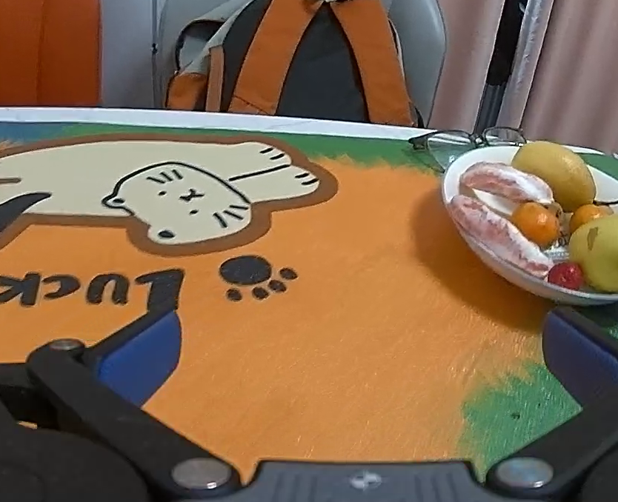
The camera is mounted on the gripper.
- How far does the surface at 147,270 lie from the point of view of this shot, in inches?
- 14.9 in
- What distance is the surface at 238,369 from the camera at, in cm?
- 32.4 cm
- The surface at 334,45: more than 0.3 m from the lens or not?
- yes
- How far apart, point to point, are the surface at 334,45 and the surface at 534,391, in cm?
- 61.5 cm
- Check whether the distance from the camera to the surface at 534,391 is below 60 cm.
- yes
